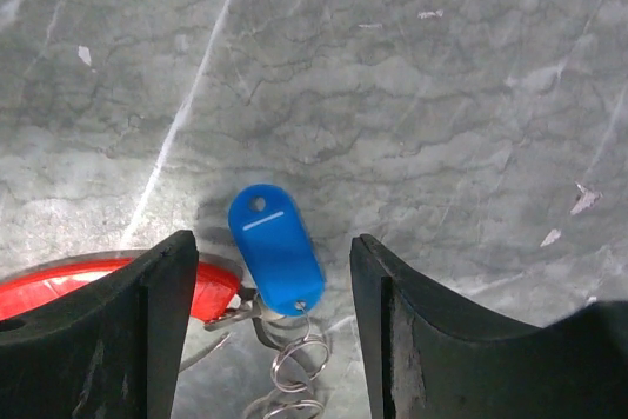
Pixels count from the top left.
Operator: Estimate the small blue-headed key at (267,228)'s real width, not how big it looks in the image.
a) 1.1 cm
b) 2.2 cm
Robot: b
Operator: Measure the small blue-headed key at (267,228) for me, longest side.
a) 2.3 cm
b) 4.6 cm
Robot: b
